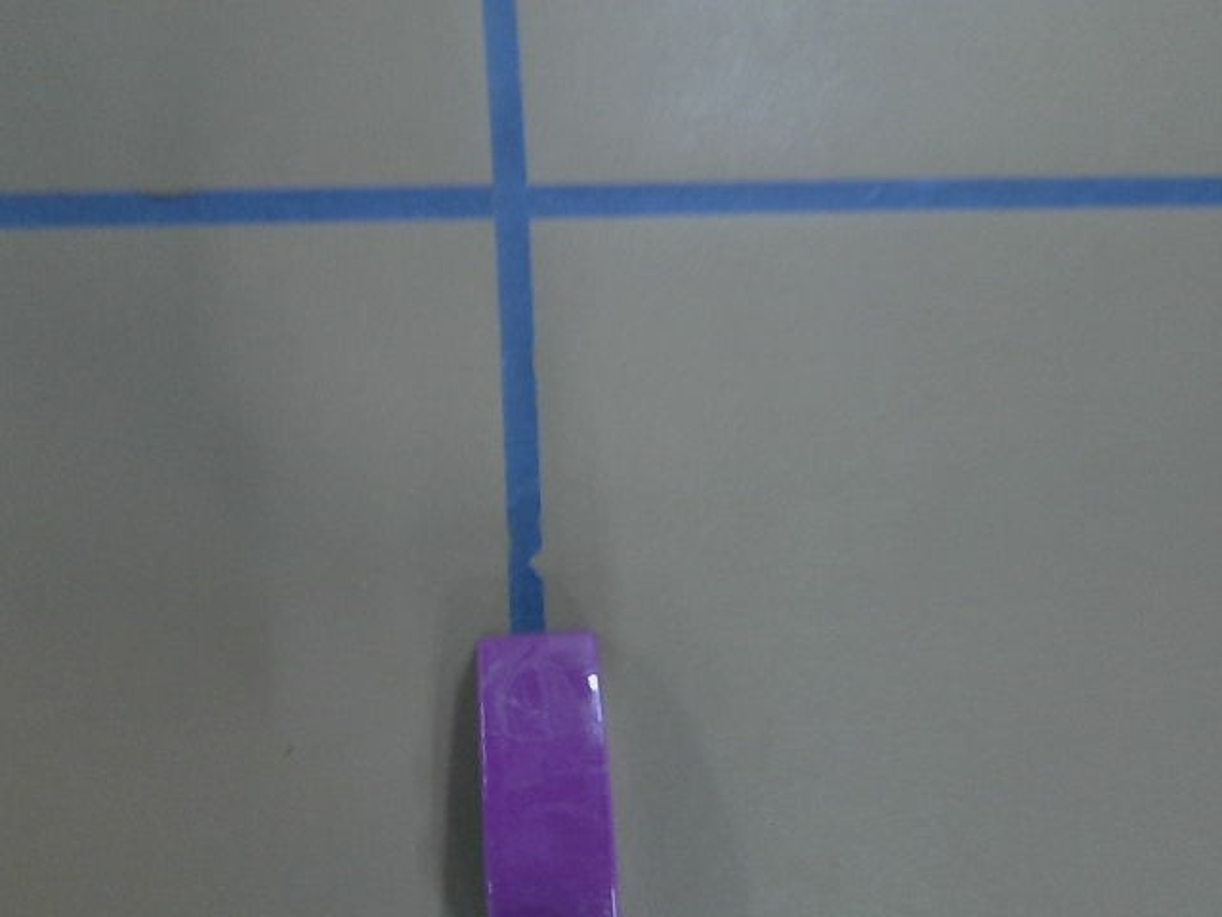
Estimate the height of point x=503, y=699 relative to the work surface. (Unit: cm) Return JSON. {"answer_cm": 2.8}
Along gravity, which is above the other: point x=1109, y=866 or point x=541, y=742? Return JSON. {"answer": "point x=541, y=742"}
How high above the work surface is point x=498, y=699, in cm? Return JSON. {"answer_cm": 2.8}
